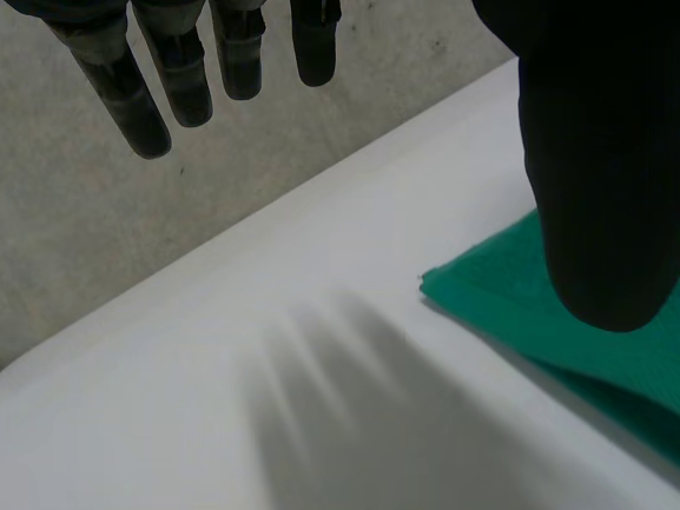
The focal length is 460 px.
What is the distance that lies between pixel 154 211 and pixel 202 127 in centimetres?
13.0

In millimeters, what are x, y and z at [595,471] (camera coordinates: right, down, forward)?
(84, 72, 152)

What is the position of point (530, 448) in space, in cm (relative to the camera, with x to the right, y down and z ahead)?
(7.0, 7.1, 16.9)

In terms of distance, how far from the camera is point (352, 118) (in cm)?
68.3

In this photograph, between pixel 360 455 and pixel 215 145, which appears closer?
pixel 360 455

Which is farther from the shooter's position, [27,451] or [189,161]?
[189,161]

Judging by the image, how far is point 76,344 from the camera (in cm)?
54.8

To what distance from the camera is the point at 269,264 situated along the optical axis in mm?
476

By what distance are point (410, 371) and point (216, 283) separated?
0.320 m

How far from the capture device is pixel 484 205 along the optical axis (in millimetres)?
358

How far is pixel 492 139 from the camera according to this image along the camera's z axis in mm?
469

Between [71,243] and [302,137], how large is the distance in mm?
343

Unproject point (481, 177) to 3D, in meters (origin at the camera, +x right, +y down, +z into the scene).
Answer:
(0.123, -0.068, 0.407)

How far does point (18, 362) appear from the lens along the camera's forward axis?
22.93 inches

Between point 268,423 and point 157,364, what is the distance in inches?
7.41

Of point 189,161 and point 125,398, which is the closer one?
point 125,398

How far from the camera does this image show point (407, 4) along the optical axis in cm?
66.7

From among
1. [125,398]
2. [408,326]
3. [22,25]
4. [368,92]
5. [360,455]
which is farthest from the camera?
[368,92]

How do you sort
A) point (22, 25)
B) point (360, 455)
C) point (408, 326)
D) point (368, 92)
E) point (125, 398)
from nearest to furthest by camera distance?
point (360, 455), point (408, 326), point (125, 398), point (22, 25), point (368, 92)

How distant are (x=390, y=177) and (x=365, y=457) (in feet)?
1.223

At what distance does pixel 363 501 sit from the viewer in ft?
0.585

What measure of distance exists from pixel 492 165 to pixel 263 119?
34.7 centimetres

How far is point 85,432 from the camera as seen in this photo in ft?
1.176
